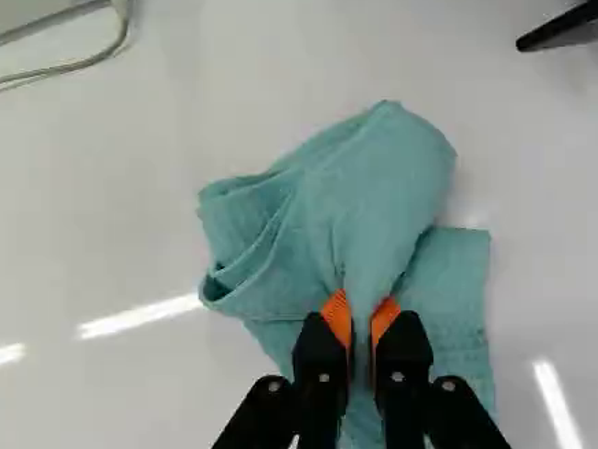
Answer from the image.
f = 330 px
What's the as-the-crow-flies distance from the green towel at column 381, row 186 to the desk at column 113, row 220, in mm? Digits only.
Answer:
193
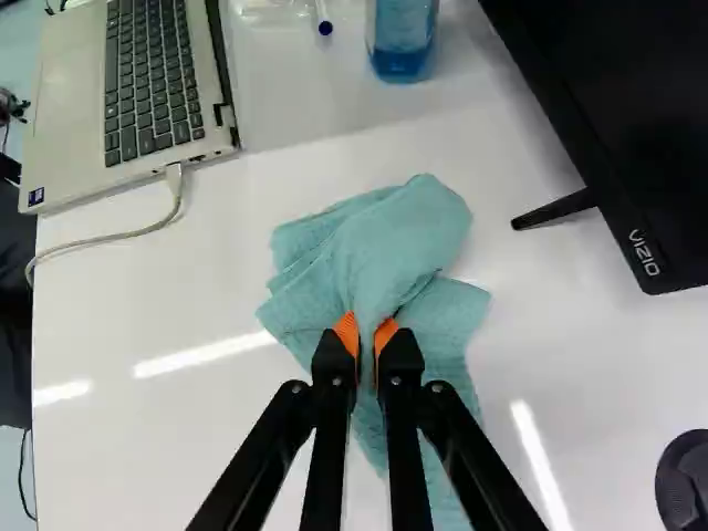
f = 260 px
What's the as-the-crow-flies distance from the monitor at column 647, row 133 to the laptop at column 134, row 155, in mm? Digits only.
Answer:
407
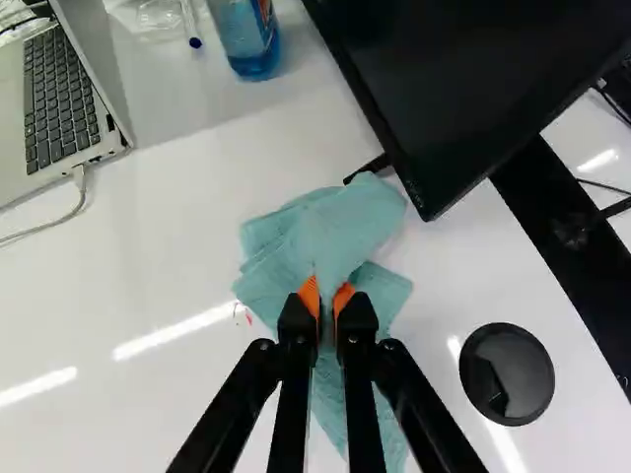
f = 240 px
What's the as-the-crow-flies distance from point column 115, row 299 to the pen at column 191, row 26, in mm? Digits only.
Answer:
383
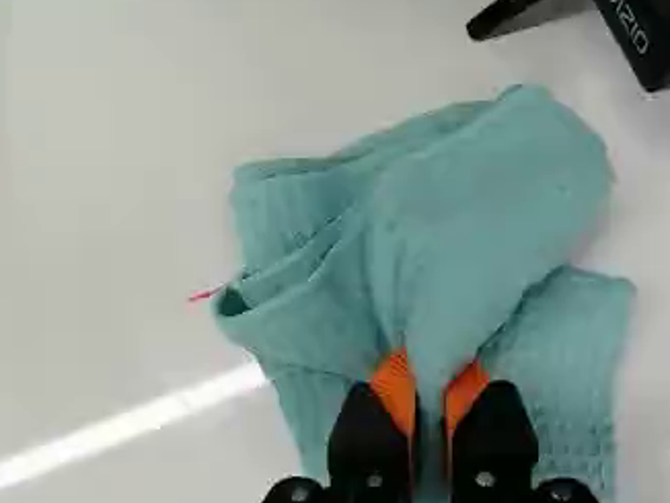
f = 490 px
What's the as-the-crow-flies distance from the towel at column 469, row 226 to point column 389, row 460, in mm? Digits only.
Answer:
84
